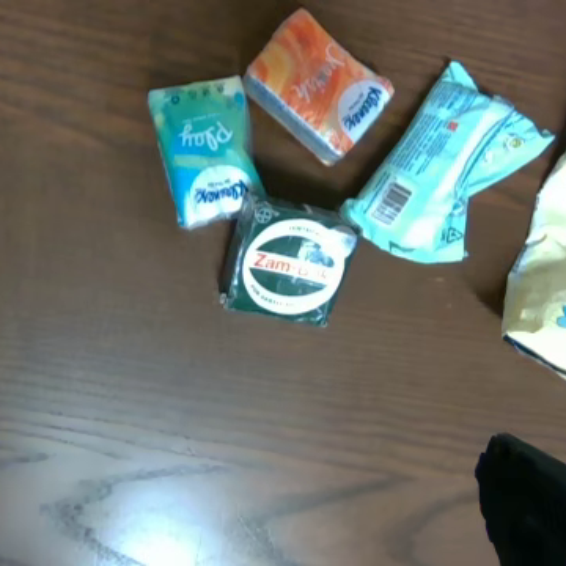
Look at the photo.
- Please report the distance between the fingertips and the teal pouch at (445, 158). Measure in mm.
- ~253 millimetres
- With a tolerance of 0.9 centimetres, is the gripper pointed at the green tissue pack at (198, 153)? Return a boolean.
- false
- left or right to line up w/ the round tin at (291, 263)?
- right
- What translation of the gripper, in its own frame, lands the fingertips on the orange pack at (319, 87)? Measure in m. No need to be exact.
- right 0.05 metres, up 0.05 metres, forward 0.23 metres
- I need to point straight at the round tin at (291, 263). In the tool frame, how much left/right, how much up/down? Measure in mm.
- right 34 millimetres, down 39 millimetres
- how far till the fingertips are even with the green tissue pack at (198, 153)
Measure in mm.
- ~203 millimetres
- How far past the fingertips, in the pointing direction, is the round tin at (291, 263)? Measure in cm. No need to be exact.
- ~18 centimetres
